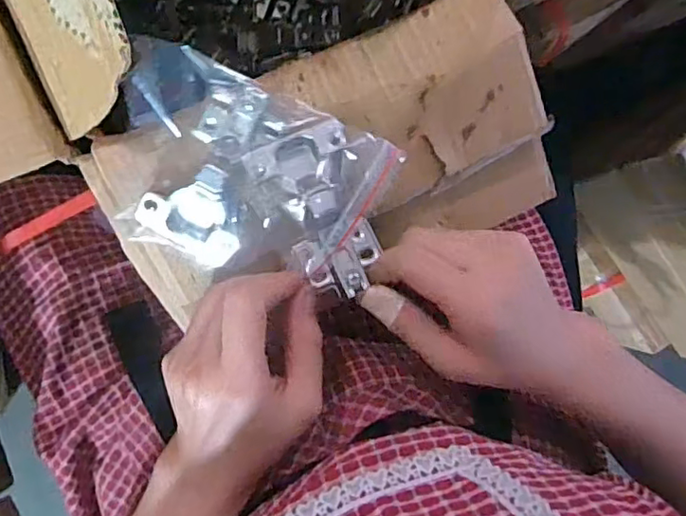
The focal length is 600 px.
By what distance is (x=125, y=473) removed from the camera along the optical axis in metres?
0.444

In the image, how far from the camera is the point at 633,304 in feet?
2.779

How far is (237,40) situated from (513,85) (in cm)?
25.5

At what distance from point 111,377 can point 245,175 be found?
0.736 feet

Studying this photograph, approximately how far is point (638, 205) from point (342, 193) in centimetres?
50.8

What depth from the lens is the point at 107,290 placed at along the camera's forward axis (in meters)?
0.487

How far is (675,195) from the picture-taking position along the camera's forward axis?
63.8 cm

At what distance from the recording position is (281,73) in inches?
13.99

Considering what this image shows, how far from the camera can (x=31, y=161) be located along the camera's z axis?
0.345 m

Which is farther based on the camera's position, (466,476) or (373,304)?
(373,304)

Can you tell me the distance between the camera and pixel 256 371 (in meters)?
0.306

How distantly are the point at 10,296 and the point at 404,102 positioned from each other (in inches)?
13.69

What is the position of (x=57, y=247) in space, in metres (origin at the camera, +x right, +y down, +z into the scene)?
(-0.227, -0.009, 0.478)

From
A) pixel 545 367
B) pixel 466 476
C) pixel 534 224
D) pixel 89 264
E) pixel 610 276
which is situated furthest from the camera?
pixel 610 276

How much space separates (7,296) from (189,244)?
0.732 feet

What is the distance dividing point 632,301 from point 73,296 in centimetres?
72.5

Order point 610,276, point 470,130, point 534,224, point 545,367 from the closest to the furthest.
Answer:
point 545,367, point 470,130, point 534,224, point 610,276

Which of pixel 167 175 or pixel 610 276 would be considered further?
pixel 610 276

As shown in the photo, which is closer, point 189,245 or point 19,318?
point 189,245

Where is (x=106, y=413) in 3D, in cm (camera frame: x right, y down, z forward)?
(-17.8, 11.7, 45.3)

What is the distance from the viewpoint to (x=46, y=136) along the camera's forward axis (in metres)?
0.347

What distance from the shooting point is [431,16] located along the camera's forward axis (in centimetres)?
36.4

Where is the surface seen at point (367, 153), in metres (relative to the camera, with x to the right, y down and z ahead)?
(0.014, -0.059, 0.337)
